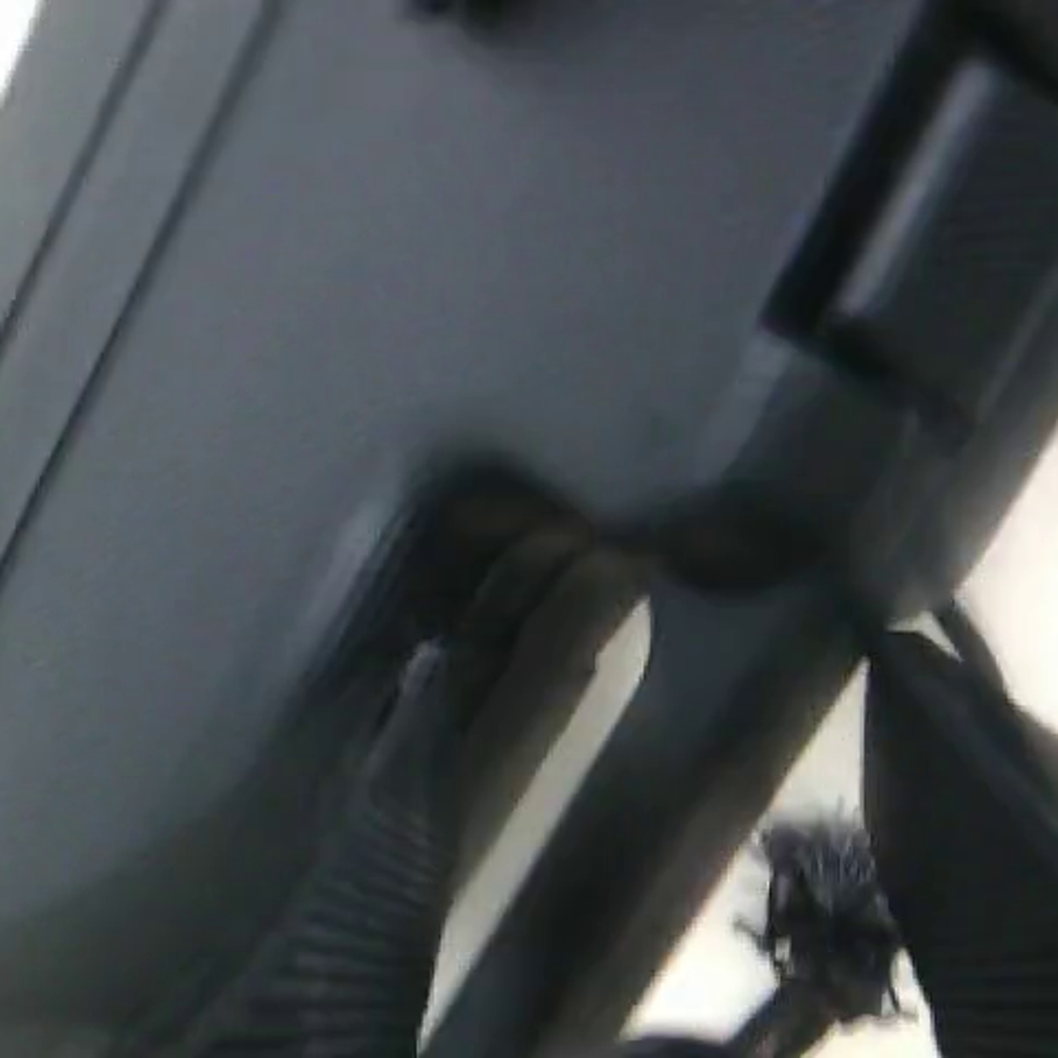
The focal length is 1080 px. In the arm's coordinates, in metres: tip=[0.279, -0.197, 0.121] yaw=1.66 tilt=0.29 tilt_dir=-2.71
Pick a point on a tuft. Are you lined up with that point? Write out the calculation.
Tuft: pixel (827, 904)
Where the gripper would land: (711, 559)
Error right in the image ≈ 0.028 m
Error up in the image ≈ -0.082 m
Image right, in the arm's axes = (cos(yaw), sin(yaw)) = (cos(1.66), sin(1.66)) = (-0.089, 0.996)
Image up, in the arm's axes = (-sin(yaw), cos(yaw)) = (-0.996, -0.089)
Move = error right × image right + error up × image up = 0.028 × (-0.089, 0.996) + (-0.082) × (-0.996, -0.089) = (0.079, 0.035) m
Goal = tip + move = (0.279, -0.197) + (0.079, 0.035) = (0.358, -0.162) m
Length of the move = √(0.079² + 0.035²) = 0.086 m
Lined up (within 0.02 m)? 0.086 ≥ 0.02, so no
